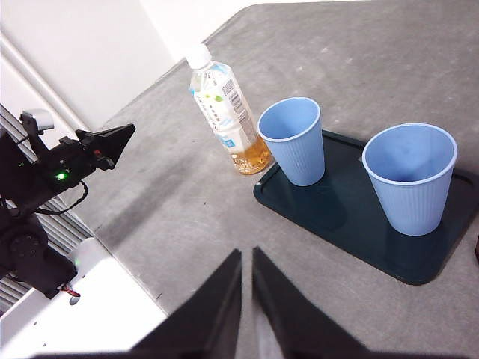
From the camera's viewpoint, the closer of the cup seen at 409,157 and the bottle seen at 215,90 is the cup.
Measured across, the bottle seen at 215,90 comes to 0.063 m.
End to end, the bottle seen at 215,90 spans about 0.208 m.
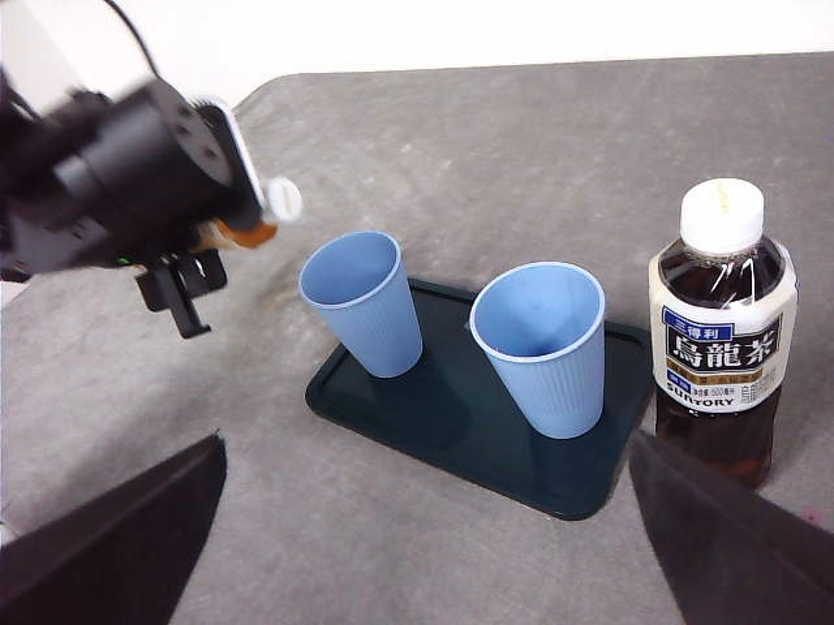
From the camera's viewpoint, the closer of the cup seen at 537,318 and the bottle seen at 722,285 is the bottle.
